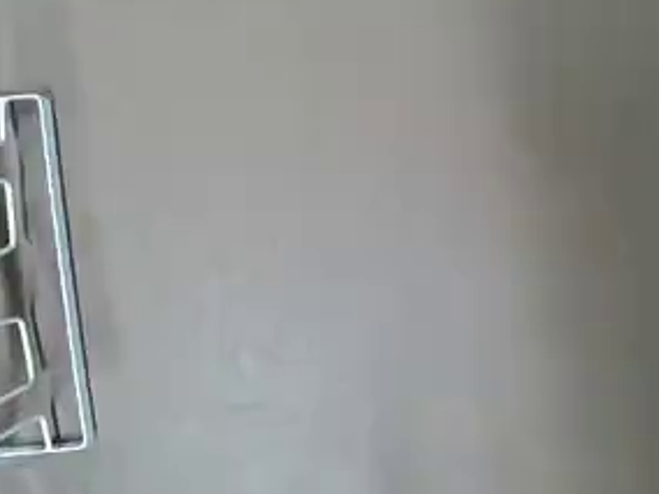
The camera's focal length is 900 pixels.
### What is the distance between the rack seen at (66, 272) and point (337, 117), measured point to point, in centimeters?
20.0 centimeters

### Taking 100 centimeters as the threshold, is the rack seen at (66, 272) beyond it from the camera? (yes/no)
no

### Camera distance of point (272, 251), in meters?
0.575 meters

